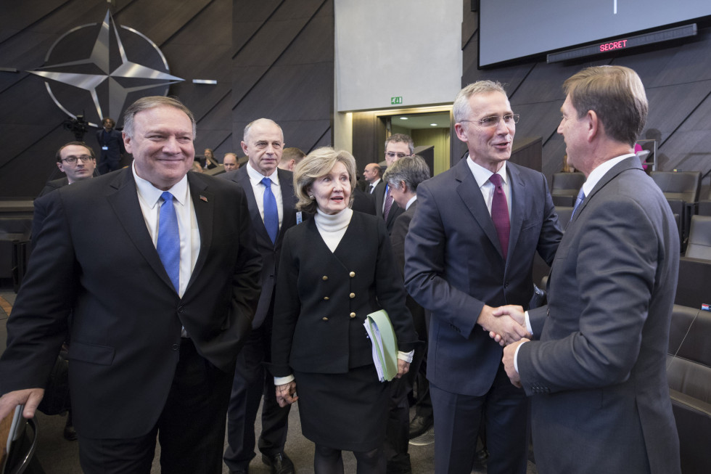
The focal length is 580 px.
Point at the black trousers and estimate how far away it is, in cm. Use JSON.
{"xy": [173, 427], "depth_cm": 171.2}
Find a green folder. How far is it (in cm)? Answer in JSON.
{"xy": [383, 344], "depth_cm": 183.9}
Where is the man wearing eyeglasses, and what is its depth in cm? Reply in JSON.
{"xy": [383, 194], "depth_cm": 360.4}
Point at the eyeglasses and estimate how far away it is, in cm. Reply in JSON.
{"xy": [496, 120], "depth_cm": 171.1}
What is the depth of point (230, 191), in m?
1.806
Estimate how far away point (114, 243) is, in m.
1.551
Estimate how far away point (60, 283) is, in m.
1.537
